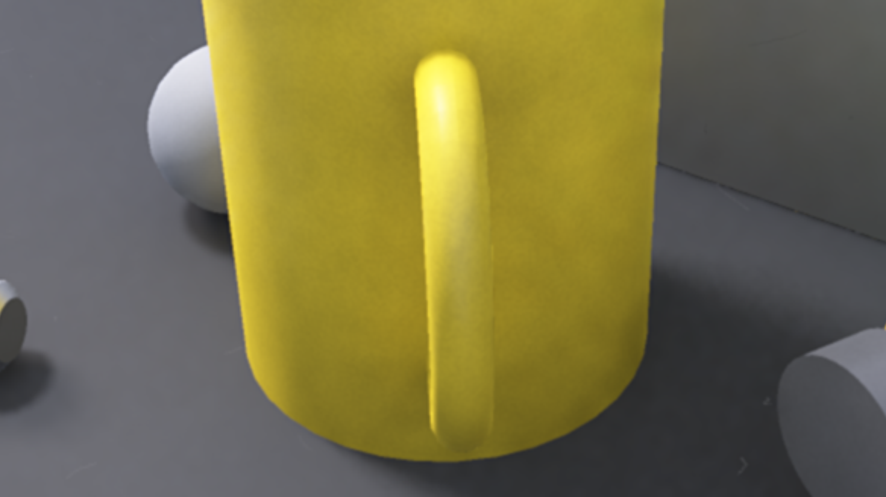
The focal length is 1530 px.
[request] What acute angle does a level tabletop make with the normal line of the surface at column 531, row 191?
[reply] 0 degrees
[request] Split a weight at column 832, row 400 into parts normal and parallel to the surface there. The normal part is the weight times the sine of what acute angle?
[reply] 0 degrees
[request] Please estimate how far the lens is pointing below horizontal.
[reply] 35 degrees
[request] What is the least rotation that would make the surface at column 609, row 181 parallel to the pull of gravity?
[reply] 0 degrees
